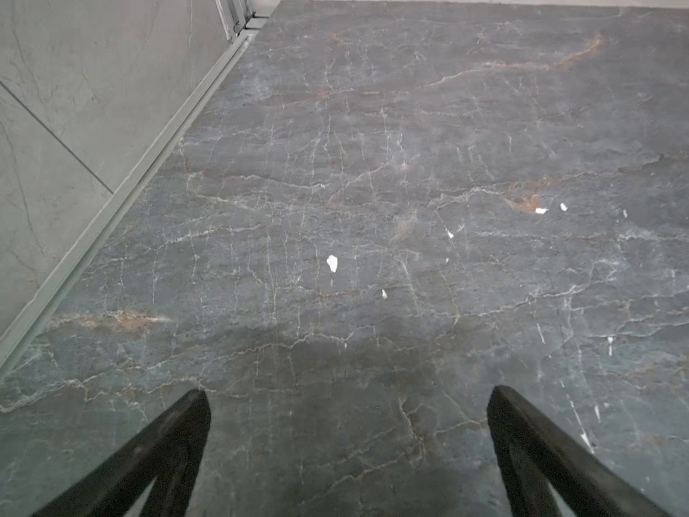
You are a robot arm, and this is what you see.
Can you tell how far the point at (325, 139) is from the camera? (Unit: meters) Roughly 0.217 m.
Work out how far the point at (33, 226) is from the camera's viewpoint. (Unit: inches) Roughly 8.7 in.
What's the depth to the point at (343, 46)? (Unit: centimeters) Roughly 28.3 cm.
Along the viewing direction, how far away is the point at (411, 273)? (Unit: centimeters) Roughly 15.9 cm.
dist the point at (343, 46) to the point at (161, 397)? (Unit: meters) Roughly 0.308 m.
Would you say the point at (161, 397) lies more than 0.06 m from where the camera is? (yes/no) Yes.
